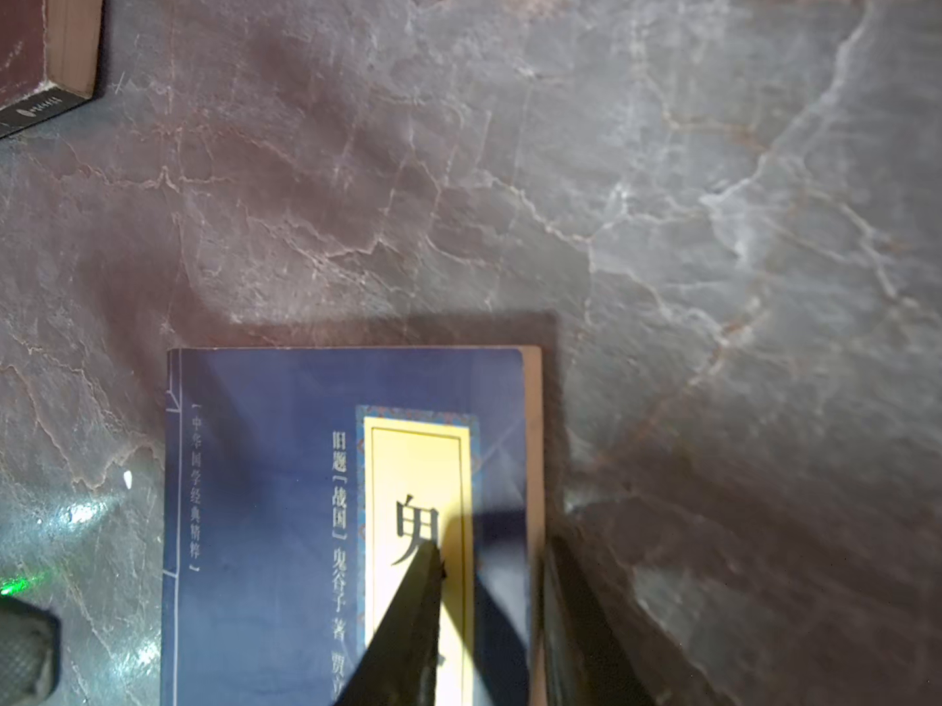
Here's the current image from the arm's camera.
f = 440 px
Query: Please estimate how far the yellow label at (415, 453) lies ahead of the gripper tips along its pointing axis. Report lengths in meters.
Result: ~0.015 m
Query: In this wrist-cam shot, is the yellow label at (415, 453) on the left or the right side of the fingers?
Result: left
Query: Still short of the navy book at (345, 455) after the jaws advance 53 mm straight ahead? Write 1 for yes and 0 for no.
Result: 0
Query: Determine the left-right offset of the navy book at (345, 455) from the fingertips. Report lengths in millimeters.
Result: left by 35 mm
